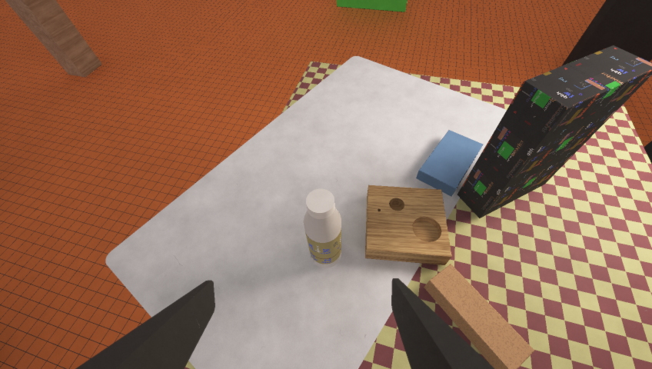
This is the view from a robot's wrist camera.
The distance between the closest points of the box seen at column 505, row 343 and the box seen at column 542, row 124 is 0.106 m.
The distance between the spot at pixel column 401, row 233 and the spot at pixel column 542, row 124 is 0.199 m.
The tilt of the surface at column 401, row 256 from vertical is 1 deg.
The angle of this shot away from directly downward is 36 deg.
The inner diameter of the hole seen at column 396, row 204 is 0.022 m.
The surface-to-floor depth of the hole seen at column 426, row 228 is 0.014 m.
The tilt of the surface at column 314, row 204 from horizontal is 0 deg.
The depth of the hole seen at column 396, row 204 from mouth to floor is 0.018 m.
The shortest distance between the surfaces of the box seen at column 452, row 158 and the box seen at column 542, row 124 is 0.005 m.
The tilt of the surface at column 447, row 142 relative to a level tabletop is 0 deg.
